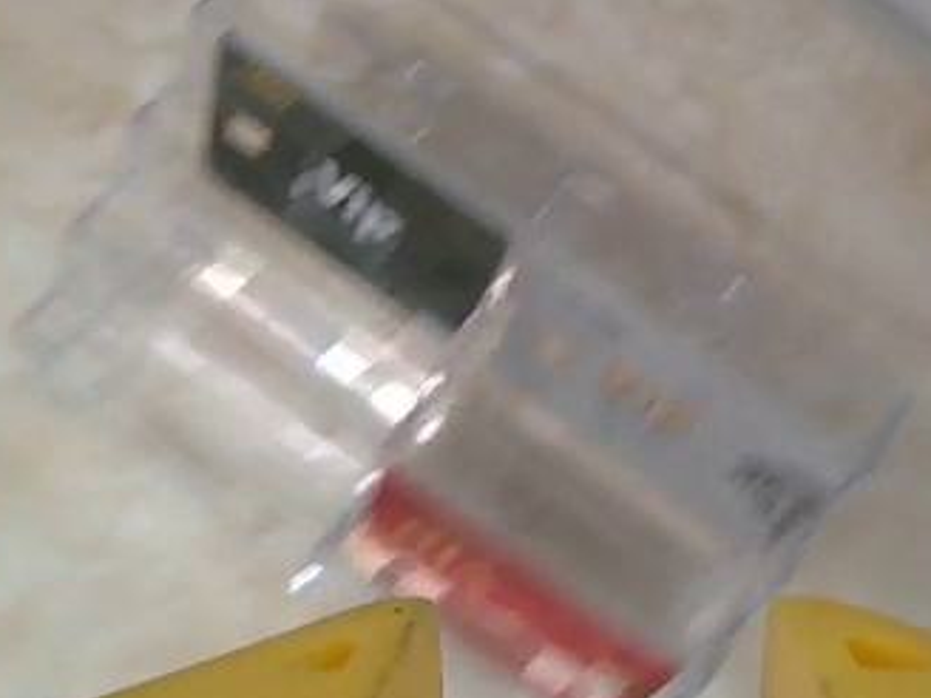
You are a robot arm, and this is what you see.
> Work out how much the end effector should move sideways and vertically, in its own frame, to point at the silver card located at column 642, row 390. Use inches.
Right: 0.4 inches / down: 3.2 inches
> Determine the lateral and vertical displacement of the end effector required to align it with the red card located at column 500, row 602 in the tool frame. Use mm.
Left: 25 millimetres / down: 138 millimetres
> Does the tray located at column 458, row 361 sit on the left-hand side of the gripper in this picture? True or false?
True
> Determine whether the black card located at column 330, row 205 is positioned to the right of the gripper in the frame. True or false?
False
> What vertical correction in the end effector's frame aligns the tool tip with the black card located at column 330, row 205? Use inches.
Down: 1.9 inches
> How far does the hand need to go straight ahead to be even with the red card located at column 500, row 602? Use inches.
5.8 inches
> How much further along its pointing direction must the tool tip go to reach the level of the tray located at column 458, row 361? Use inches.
7.3 inches
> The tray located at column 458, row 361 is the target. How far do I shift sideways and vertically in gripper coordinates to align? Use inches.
Left: 1.5 inches / down: 3.5 inches
